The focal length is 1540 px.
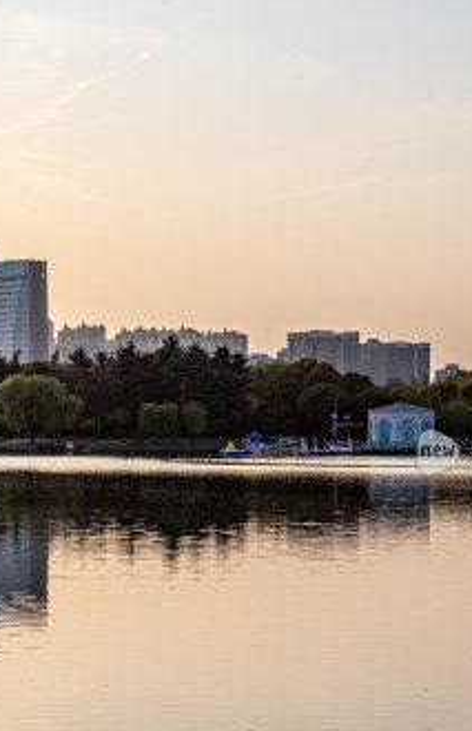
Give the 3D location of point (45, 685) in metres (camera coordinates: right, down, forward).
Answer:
(-2.61, 4.40, 20.80)

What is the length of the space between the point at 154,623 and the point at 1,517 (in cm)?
3040

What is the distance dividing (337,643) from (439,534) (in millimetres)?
26460

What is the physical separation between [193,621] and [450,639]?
4.71m

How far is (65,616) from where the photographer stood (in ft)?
91.9

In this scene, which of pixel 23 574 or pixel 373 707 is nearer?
pixel 373 707

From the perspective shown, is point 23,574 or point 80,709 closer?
point 80,709

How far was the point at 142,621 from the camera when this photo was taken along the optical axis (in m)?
27.4

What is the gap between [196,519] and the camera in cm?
5693

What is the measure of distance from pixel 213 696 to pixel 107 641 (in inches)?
207

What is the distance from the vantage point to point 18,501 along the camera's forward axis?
68.1 meters

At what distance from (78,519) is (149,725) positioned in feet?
124

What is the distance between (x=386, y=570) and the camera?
1500 inches

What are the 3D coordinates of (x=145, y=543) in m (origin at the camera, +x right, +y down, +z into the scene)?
(-2.68, 5.29, 45.05)

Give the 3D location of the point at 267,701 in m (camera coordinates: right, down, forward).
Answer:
(0.40, 4.37, 19.75)

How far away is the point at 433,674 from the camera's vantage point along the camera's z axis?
22.1 m

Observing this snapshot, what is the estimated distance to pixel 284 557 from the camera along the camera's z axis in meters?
41.3

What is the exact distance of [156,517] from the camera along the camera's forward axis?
58039 millimetres

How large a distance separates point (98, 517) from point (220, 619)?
29.7m

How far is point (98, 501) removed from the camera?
6841cm

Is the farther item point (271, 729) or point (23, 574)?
point (23, 574)
